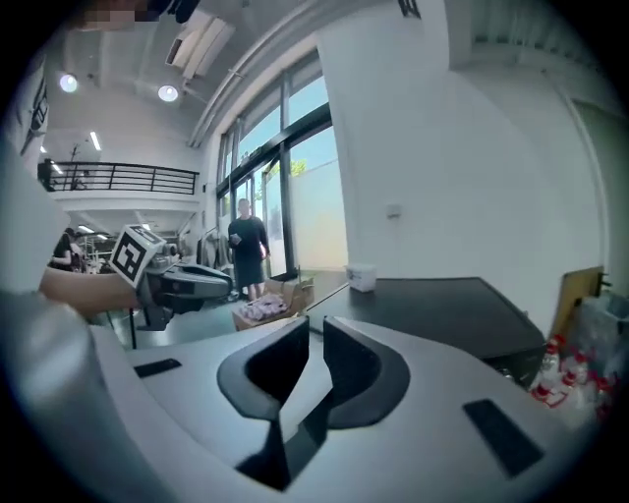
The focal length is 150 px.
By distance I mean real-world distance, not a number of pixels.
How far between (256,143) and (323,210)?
235.5cm

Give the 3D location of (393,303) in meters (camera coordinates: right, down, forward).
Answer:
(0.237, 0.178, 0.419)

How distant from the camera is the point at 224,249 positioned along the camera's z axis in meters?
2.929

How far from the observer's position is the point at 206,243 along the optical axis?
262.7cm

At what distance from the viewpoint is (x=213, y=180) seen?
3613 millimetres

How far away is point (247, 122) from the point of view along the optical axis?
290.9 centimetres

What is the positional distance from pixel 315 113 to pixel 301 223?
1.498 m

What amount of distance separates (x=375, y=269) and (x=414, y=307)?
211 millimetres

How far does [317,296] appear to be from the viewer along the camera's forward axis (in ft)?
5.406

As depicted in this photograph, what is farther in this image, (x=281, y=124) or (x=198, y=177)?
(x=198, y=177)

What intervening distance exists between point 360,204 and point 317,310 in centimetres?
92.2

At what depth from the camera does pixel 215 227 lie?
3691 mm

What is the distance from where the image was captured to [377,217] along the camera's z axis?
1052 mm

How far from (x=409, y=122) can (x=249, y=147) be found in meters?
3.190

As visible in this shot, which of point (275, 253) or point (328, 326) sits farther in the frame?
point (275, 253)

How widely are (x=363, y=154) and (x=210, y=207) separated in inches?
166.20

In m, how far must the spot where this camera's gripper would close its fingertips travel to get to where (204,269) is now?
0.230

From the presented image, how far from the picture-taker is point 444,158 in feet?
2.418

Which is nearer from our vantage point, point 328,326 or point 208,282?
point 328,326

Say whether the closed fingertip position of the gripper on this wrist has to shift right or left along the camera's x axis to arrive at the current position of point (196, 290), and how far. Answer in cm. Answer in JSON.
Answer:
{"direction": "left", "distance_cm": 16.4}

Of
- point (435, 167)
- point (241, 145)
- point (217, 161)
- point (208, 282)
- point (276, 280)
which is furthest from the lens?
point (217, 161)

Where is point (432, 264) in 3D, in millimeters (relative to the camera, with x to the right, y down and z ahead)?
(782, 125, 861)

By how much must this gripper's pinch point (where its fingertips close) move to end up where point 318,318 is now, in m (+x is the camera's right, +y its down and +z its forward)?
(0.010, 0.147, 0.280)

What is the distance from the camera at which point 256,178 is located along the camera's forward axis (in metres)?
2.541

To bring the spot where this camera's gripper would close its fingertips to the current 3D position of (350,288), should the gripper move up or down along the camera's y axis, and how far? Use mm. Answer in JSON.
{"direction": "down", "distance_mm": 130}

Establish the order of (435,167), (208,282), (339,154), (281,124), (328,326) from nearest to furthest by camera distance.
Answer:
(328,326), (208,282), (435,167), (339,154), (281,124)

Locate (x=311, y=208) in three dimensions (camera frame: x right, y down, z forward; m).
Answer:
(-0.086, -0.471, 1.813)
